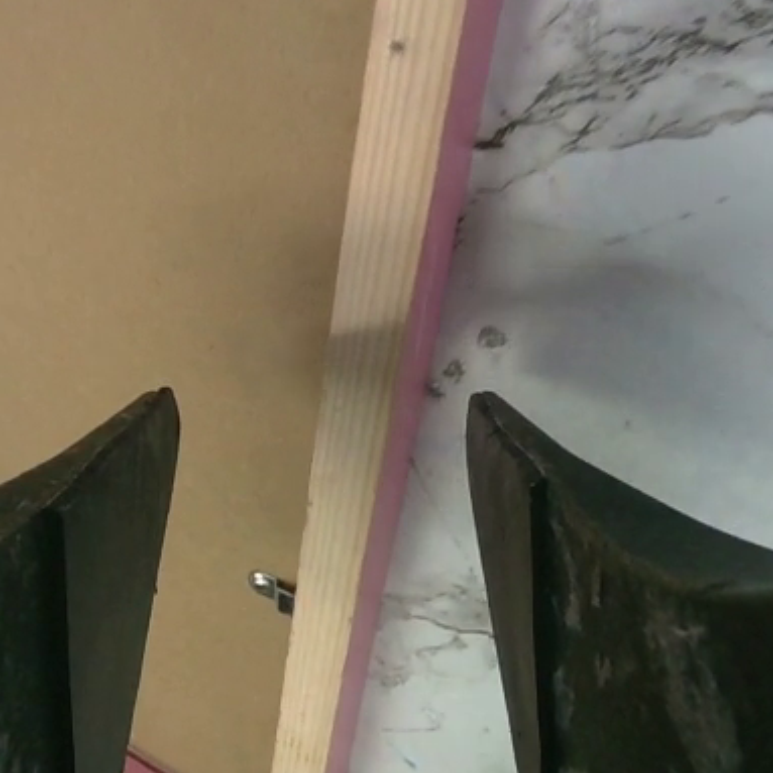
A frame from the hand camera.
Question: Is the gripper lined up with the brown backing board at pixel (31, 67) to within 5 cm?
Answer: no

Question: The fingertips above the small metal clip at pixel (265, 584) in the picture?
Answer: Yes.

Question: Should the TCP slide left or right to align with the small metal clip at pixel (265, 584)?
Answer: Left, no doubt.

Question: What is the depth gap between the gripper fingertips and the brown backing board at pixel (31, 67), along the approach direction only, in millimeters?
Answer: Close to 75 mm.

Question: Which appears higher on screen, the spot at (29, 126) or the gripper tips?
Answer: The spot at (29, 126) is higher in the picture.

